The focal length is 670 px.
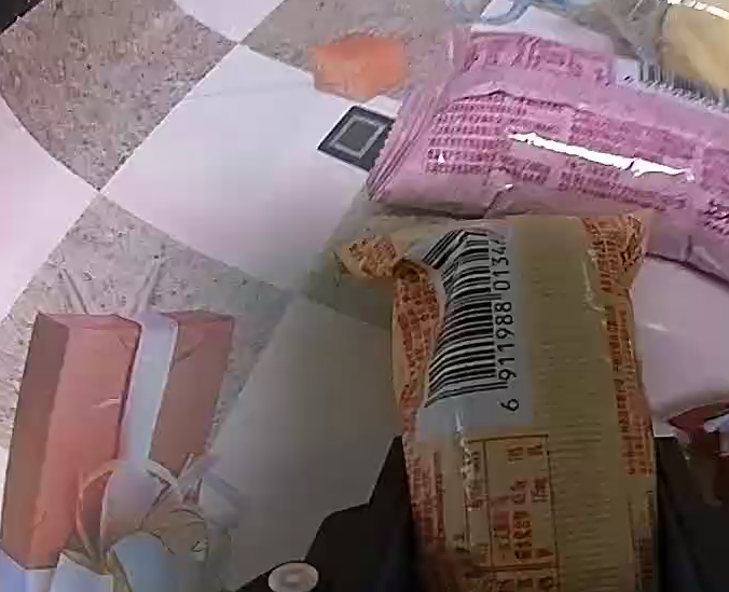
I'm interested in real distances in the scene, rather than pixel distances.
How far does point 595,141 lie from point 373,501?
0.293 feet

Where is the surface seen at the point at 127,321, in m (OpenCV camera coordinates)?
(-0.058, 0.006, 0.153)

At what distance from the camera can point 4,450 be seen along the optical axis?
5.31 inches

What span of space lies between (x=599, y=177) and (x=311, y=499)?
92 millimetres

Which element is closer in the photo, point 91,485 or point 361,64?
point 91,485

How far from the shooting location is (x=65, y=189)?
162 mm

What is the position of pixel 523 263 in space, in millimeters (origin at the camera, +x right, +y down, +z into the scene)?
(26, -5, 106)

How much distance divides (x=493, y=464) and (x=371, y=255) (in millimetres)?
50

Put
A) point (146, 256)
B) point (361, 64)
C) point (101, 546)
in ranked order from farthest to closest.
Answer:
point (361, 64) > point (146, 256) > point (101, 546)

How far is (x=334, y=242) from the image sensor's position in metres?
0.163

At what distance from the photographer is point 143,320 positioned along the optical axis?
15.3 cm

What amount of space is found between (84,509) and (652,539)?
11.5 centimetres

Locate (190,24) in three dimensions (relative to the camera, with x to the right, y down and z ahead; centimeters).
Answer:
(-5.9, -8.4, 19.4)

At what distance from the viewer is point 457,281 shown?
109 millimetres

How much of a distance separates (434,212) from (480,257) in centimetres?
5.2

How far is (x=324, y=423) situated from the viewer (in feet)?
0.465

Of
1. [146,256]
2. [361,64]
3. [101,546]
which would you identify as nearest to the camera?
[101,546]

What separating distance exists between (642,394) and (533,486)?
0.077 ft

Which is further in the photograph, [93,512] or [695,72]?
[695,72]

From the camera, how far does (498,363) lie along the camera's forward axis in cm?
9.9

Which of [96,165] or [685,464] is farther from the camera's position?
[96,165]

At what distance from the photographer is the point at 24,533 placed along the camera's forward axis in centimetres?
12.8

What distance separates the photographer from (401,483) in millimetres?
103
